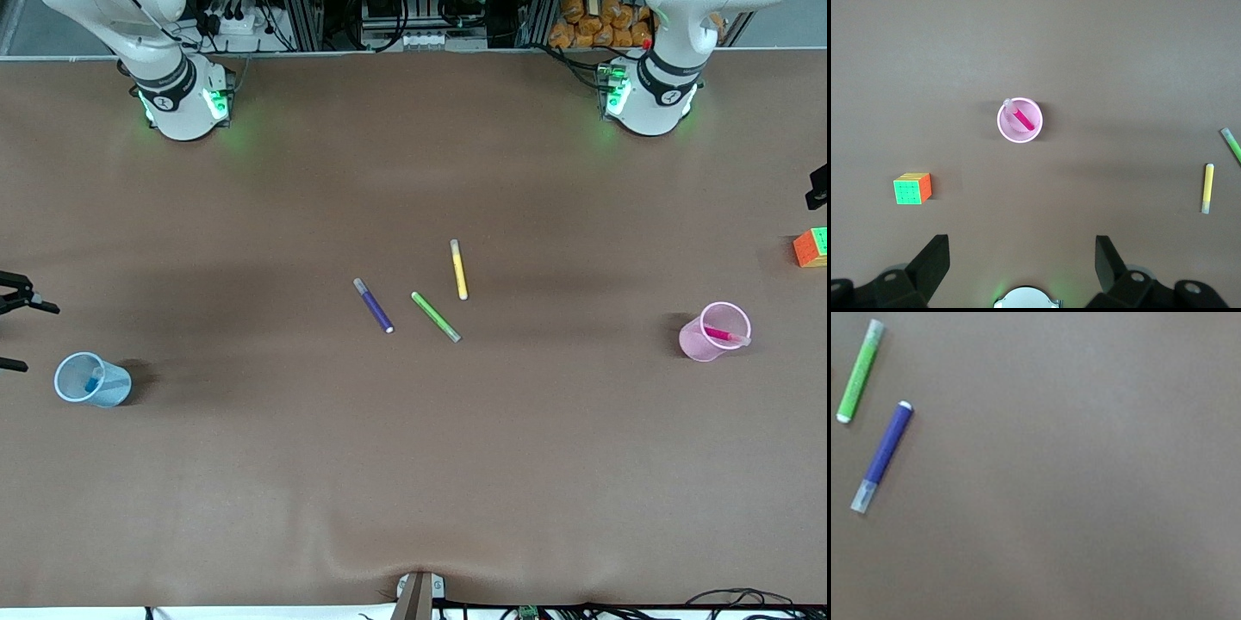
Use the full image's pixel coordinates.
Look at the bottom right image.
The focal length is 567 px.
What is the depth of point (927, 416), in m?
0.625
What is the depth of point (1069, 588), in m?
0.514
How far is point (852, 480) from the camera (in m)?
0.635
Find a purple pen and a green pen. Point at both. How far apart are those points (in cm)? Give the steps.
Purple pen: at (881, 456), depth ≈ 61.7 cm
Green pen: at (859, 369), depth ≈ 66.7 cm
Gap across the image ≈ 11.8 cm
Depth gap = 66.7 - 61.7 = 5.0 cm
Straight-line distance = √(gap across the image² + depth gap²) = √(11.8² + 5.0²) = 12.8 cm
